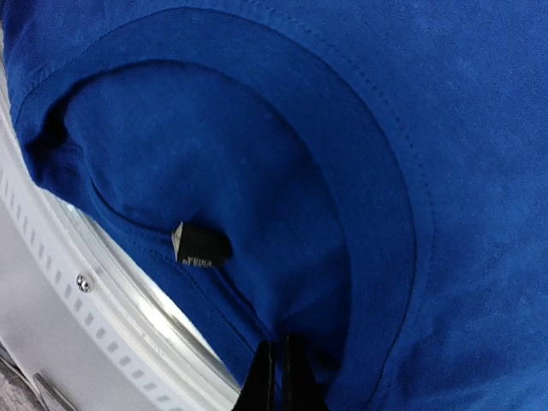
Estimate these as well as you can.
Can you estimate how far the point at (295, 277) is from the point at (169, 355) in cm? 8.8
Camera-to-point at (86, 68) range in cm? 8.2
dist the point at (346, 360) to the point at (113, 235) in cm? 9.3
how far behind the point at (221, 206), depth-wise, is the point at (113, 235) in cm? 2.0
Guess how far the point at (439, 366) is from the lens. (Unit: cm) 7.2
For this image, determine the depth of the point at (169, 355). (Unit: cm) 12.3
